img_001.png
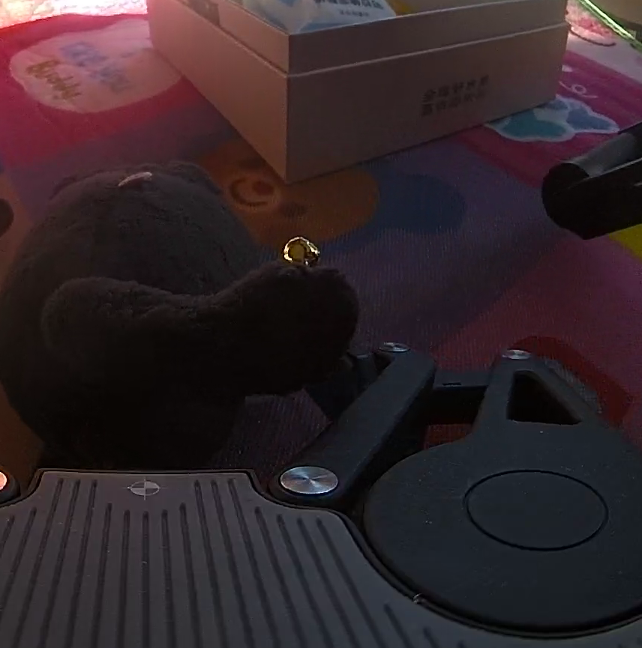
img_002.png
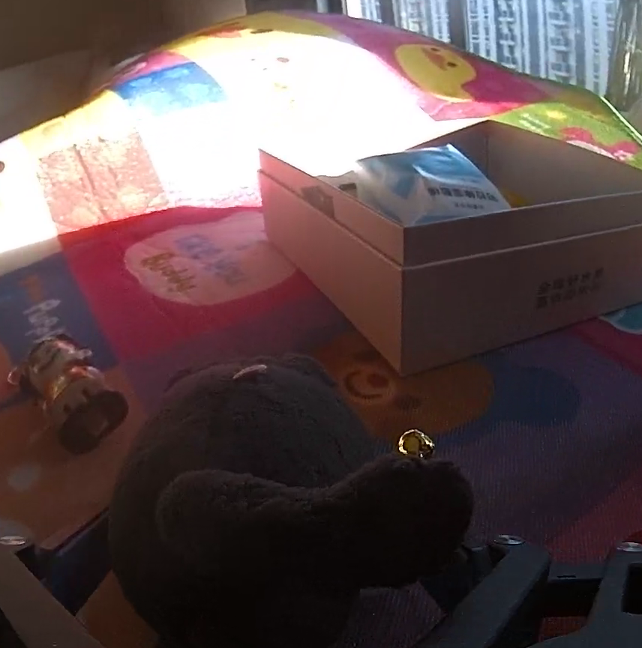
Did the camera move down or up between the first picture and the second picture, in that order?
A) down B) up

B)

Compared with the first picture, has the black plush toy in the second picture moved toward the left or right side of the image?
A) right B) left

A)

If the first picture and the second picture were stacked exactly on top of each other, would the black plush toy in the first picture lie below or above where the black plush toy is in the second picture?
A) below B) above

B)

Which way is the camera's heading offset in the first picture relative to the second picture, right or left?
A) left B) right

B)

